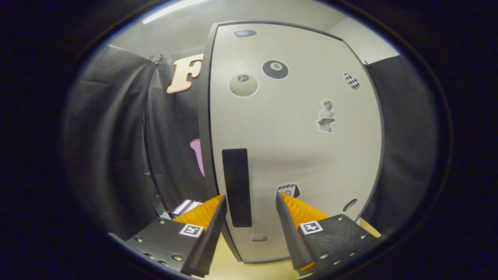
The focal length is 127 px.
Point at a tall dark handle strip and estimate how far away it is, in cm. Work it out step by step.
Pixel: (236, 187)
Opposite edges: (225, 189), (249, 187)
Size in pixels = sqrt((249 - 225)**2 + (189 - 187)**2) = 24 px
Real size ~ 3.0 cm
Distance = focal length * real size / size in pixels = 127 * 3.0 / 24 = 15.9 cm
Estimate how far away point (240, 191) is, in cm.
15.8
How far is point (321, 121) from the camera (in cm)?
16.6
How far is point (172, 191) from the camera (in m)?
0.559
